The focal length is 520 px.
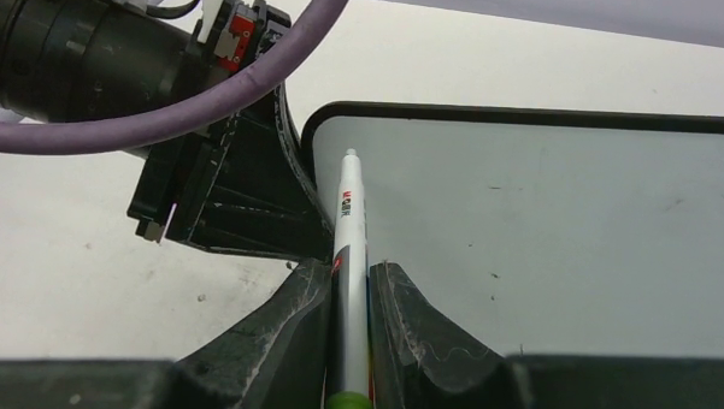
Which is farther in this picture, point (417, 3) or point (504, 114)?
point (417, 3)

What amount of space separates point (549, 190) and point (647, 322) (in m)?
0.089

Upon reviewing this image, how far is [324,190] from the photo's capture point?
0.241 metres

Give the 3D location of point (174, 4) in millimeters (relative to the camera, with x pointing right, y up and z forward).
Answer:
(-274, 293, 760)

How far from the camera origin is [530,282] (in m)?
0.252

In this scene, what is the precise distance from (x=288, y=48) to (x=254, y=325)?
0.210 ft

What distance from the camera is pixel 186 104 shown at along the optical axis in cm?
12.4

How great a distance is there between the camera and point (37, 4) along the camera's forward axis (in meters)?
0.171

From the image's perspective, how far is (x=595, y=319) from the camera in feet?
0.838

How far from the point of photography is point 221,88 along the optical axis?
0.124 m

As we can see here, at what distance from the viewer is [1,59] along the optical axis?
170 mm

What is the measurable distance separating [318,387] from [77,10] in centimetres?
15.3

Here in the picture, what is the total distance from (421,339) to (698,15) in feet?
2.006

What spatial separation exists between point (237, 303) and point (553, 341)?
0.250m

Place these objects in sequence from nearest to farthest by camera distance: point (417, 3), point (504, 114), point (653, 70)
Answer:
point (504, 114) < point (653, 70) < point (417, 3)

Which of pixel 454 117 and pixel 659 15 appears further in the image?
pixel 659 15

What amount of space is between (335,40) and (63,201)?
1.165ft

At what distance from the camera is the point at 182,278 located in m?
0.441

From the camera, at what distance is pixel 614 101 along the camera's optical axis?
0.512m

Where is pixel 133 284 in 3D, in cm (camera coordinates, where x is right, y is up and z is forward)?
(-19.6, -6.8, 44.4)

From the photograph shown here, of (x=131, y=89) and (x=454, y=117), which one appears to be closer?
(x=131, y=89)

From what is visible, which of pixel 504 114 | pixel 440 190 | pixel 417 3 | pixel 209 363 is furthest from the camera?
pixel 417 3

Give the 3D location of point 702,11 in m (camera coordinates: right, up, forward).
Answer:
(0.353, 0.200, 0.538)
